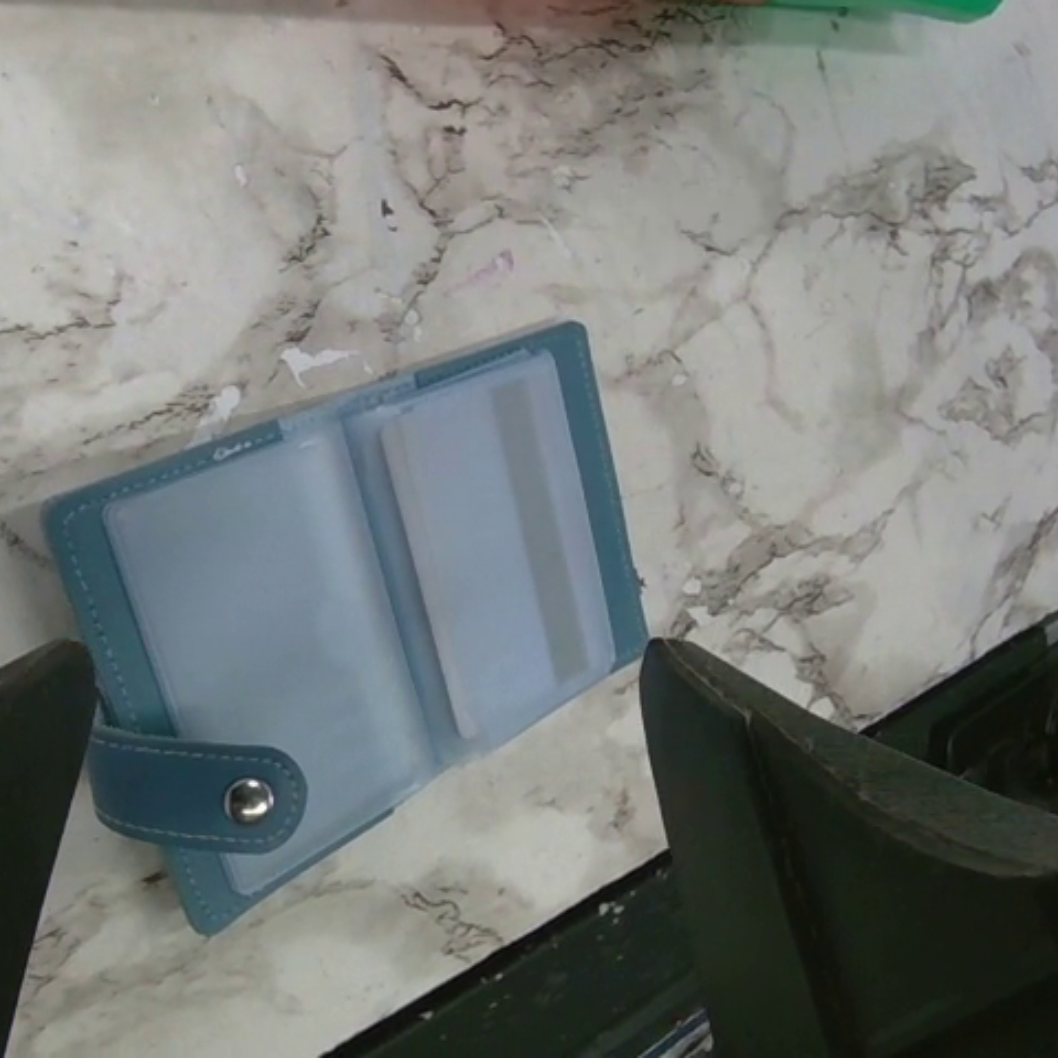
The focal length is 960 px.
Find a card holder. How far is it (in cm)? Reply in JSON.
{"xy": [351, 589], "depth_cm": 22.9}
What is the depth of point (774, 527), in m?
0.335
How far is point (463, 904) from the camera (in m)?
0.270
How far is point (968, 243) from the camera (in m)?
0.392
